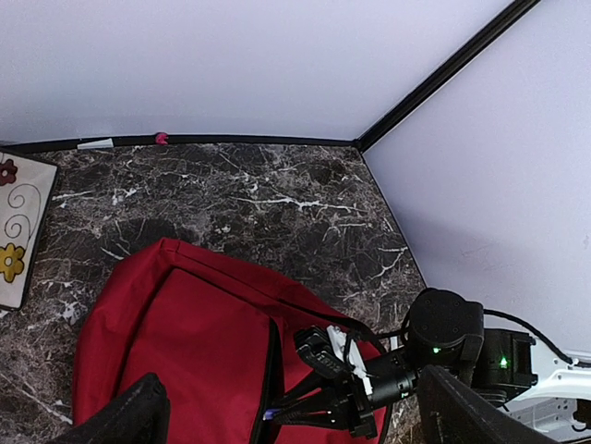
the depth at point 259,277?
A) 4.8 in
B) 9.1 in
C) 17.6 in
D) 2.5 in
C) 17.6 in
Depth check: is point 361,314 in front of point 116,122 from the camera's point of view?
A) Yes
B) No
B) No
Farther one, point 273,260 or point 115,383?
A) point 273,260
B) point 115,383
A) point 273,260
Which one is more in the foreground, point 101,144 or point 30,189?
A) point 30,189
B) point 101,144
A) point 30,189
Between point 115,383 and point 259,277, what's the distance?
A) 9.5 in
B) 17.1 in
A) 9.5 in
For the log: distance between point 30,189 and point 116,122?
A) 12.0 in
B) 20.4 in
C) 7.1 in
C) 7.1 in
